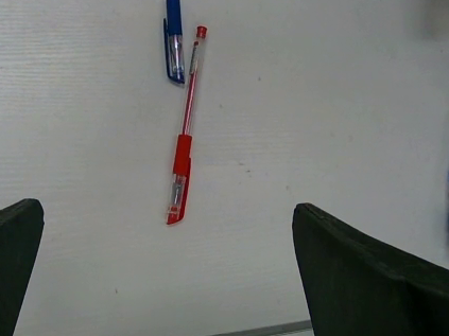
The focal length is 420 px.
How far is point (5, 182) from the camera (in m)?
0.28
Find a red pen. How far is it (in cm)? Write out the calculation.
Location: (183, 160)
Edge pixels: (175, 223), (200, 27)
Size in pixels = sqrt((200 - 175)^2 + (223 - 27)^2) = 198 px
Real size: about 14.7 cm
Depth = focal length * real size / size in pixels = 420 * 14.7 / 198 = 31.2 cm
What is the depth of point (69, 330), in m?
0.28
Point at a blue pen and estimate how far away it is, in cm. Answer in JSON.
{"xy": [174, 17], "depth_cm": 30.2}
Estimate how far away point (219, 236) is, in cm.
31.0
